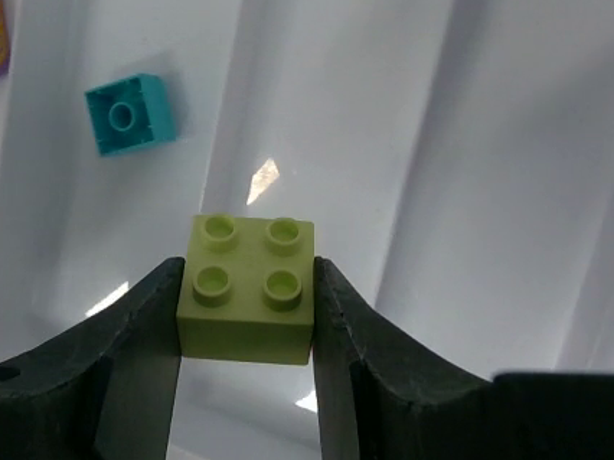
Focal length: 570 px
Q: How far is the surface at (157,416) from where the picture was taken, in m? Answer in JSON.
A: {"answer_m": 0.111}
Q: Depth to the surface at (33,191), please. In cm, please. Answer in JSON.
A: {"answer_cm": 28.1}
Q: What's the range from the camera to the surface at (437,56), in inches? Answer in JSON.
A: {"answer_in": 9.2}
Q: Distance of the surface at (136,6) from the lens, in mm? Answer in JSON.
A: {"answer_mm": 261}
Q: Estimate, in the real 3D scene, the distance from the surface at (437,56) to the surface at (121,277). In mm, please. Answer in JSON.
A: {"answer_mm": 186}
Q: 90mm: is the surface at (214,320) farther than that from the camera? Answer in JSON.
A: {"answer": true}
